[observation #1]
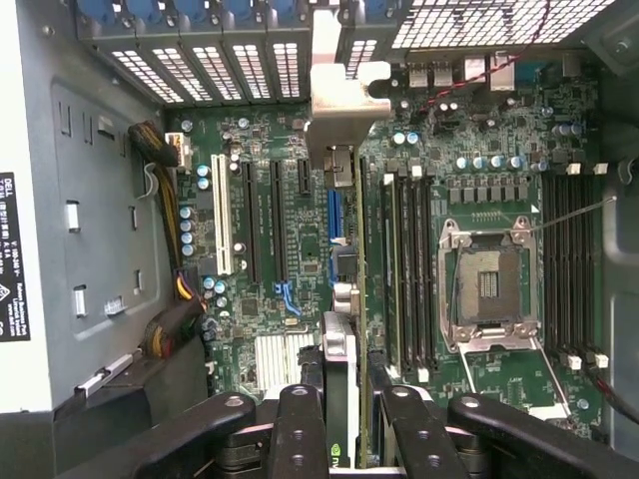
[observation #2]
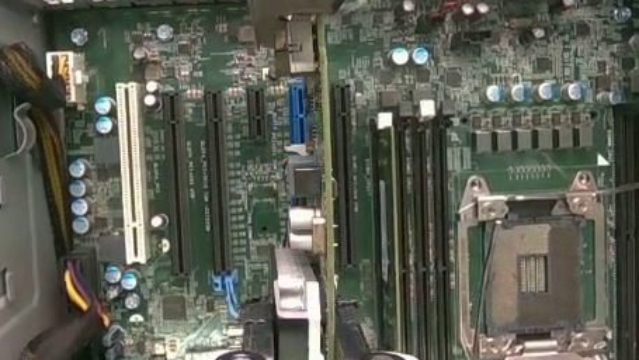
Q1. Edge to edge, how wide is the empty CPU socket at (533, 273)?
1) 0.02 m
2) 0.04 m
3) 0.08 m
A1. 3) 0.08 m

